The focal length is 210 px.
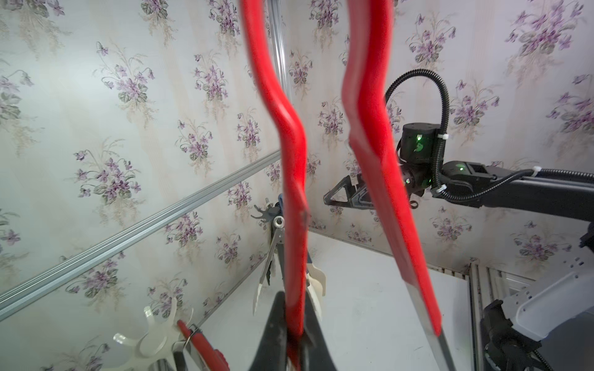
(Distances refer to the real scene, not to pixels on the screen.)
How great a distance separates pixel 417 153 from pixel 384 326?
509mm

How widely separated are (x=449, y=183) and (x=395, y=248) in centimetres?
37.8

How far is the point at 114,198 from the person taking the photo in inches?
19.81

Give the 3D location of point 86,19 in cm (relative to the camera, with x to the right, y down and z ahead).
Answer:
(-42.9, -31.8, 43.0)

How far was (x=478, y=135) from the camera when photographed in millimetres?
626

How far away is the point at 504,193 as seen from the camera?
0.330m

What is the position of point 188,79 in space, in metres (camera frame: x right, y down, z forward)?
(-0.309, -0.285, 0.613)

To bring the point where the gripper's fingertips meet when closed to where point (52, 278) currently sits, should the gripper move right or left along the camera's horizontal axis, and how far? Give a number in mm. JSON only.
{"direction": "left", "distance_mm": 462}

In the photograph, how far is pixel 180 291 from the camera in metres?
0.659

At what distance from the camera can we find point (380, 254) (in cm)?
85.4

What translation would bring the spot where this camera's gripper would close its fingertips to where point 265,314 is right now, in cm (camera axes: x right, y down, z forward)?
(-9.3, 35.8, 59.4)

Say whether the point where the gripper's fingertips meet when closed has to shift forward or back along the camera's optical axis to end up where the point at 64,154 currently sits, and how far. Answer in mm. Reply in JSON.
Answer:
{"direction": "forward", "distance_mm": 331}

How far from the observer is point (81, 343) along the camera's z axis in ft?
1.555

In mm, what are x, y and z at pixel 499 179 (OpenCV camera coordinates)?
(331, -5, 333)

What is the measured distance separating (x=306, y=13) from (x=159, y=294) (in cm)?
101.2

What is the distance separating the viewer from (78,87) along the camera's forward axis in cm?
43.2

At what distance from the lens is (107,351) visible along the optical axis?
20.29 inches

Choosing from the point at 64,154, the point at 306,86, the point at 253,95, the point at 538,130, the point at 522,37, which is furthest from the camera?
the point at 306,86

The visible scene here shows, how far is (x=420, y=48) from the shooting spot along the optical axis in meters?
0.630

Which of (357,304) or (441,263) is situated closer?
(357,304)

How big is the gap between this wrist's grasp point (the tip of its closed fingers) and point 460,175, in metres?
0.388

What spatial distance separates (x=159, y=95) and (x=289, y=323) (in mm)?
657

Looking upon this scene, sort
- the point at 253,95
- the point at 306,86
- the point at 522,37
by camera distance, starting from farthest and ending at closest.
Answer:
the point at 306,86 > the point at 253,95 > the point at 522,37

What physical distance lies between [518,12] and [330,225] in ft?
2.940

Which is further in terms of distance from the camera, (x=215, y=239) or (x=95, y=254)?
(x=215, y=239)

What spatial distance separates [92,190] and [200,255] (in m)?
0.348

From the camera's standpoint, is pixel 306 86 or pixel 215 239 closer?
pixel 215 239
